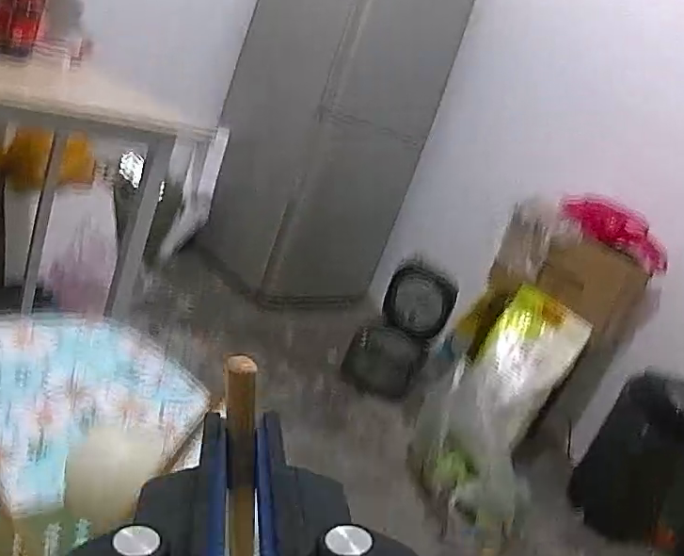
[request] please estimate depth for the spot at (406, 351)
[reply] around 192 centimeters
[request] Which is closer to where the photo was taken from, the spot at (446, 443) or the spot at (49, 61)?
[reply] the spot at (49, 61)
[request] Give an estimate of the distance between the spot at (341, 265) and the spot at (624, 197).
[reply] around 118 centimeters
[request] Any idea how far the spot at (11, 224) is from the spot at (406, 351)?
[reply] around 131 centimeters
[request] How far does the camera sit from the spot at (341, 265)?
[reply] around 240 centimeters
[request] Compute the norm of the vector from the spot at (49, 61) to the spot at (433, 348).
[reply] around 164 centimeters
